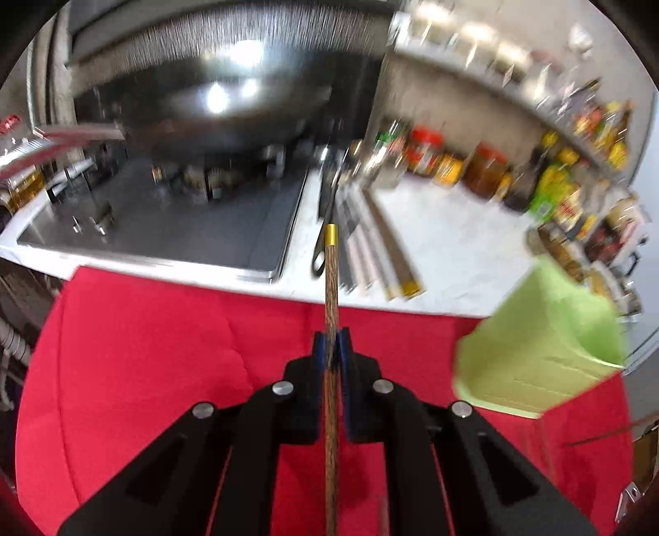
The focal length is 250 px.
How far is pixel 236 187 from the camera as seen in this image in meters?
0.37

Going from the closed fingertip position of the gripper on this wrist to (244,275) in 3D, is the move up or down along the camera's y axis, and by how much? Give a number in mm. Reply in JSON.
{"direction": "up", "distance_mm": 37}

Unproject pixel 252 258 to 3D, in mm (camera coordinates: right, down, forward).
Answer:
(-88, -22, 282)

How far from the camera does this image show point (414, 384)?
8.42 inches

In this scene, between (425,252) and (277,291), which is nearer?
(277,291)

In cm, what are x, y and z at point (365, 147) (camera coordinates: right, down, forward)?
(7.2, -25.8, 45.3)

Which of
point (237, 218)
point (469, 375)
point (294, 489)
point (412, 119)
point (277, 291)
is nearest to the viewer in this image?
point (294, 489)

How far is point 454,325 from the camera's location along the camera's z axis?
10.39 inches

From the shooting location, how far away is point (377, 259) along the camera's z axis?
0.32m

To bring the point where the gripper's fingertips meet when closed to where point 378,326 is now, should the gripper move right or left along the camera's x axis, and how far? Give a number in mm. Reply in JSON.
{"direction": "right", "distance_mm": 50}

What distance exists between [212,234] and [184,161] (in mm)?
108

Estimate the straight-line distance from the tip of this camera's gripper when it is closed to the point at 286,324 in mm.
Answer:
115

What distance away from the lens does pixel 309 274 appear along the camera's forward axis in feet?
0.95

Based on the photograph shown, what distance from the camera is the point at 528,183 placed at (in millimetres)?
477

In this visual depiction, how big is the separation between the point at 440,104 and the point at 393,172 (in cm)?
23.3

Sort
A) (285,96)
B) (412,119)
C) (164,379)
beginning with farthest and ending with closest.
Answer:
(412,119), (285,96), (164,379)

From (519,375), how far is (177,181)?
20.87 inches

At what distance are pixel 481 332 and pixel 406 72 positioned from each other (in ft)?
1.72

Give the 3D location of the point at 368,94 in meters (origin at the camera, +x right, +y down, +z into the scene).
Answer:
(0.086, -0.396, 0.438)

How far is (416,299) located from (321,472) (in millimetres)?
211

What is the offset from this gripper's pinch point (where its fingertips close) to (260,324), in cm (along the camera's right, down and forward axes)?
(-6.5, 0.9, 10.3)

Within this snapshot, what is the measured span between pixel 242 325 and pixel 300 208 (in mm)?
208

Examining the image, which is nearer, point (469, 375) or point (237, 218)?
point (469, 375)

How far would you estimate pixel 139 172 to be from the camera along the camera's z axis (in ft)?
1.29

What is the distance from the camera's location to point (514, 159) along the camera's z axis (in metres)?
0.50

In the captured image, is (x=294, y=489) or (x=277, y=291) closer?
(x=294, y=489)

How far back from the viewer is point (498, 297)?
1.026 feet
